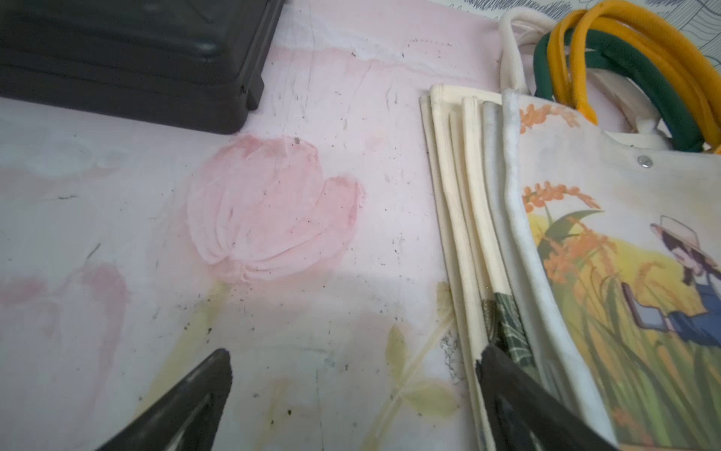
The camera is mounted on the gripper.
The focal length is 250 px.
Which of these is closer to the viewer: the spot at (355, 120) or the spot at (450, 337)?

The spot at (450, 337)

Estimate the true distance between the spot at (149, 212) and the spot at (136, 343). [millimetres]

67 mm

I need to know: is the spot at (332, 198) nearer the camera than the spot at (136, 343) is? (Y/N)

N

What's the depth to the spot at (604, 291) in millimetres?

155 mm

